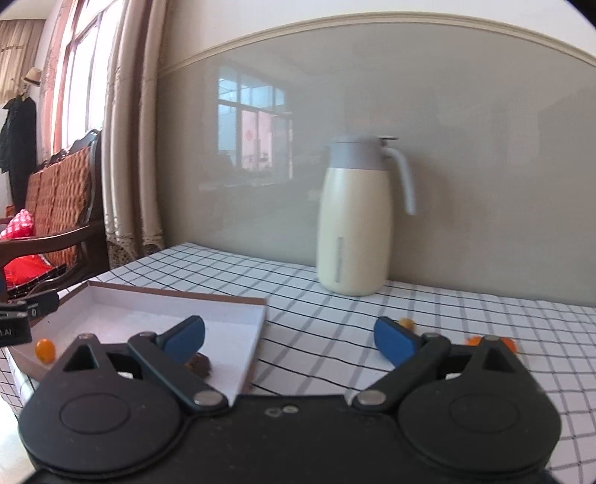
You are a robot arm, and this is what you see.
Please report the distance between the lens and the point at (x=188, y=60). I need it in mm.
632 mm
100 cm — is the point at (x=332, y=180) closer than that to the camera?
Yes
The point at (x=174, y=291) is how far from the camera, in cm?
38.6 cm
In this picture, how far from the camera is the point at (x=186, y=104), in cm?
67.3 cm
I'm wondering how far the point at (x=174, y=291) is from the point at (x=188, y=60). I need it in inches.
27.0 in
